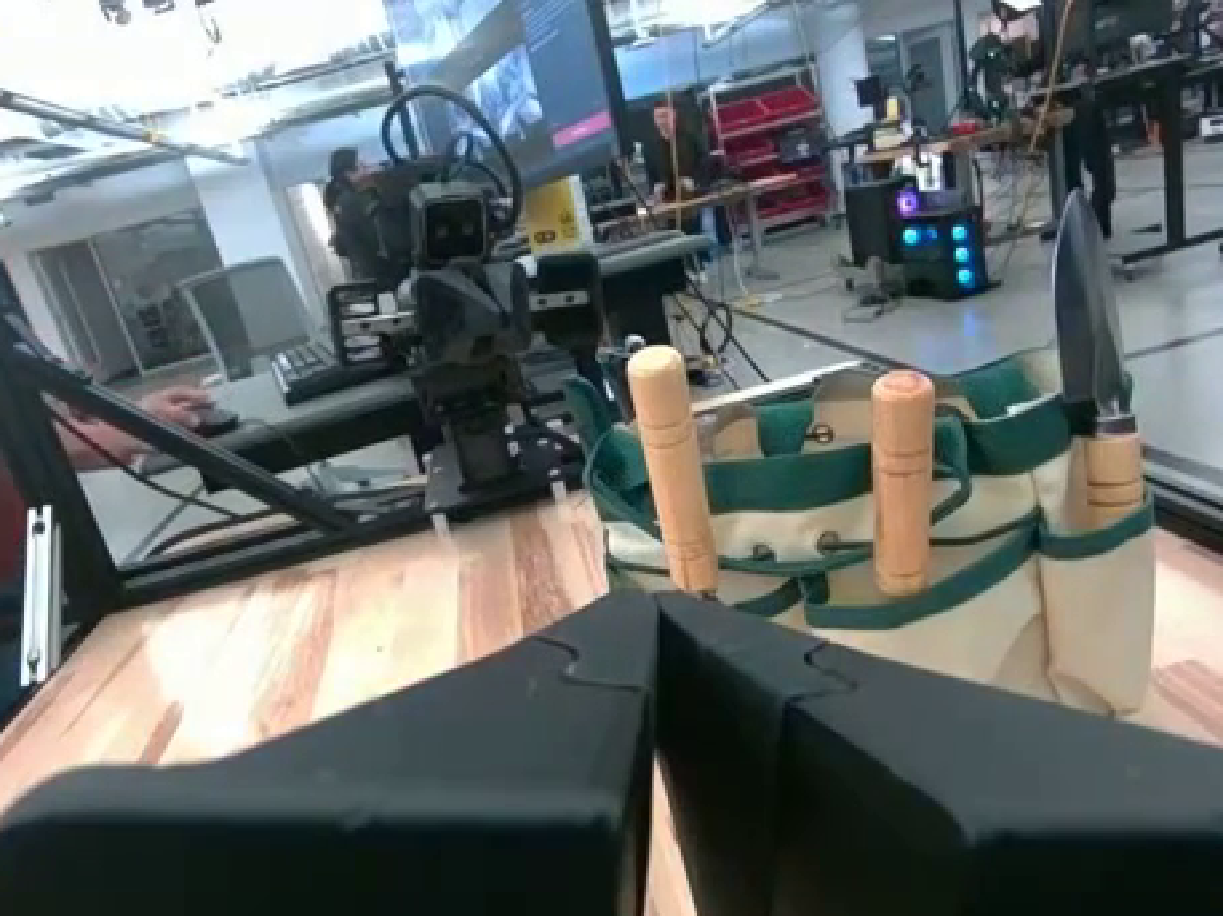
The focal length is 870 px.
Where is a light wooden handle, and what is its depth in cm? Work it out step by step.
Location: (1112, 449)
Opposite edges: (1111, 436), (1116, 521)
Size in pixels = √((1116 − 1111)² + (521 − 436)²) = 85 px
Physical size ≈ 2.8 cm
Distance from the camera = focal length × physical size ÷ size in pixels = 870 × 2.8 ÷ 85 = 28.7 cm
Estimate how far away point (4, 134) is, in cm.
386.8
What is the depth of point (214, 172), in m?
4.270
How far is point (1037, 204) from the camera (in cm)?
491.2
